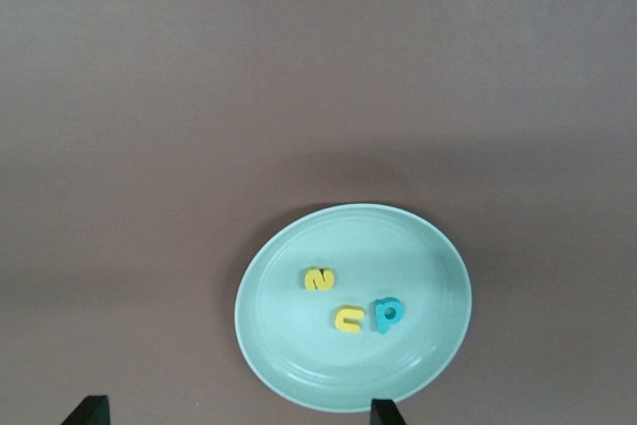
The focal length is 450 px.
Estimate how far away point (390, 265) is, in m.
0.377
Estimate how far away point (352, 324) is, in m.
0.390
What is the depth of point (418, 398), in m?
0.431
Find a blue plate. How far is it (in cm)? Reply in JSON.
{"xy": [380, 251], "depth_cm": 37.2}
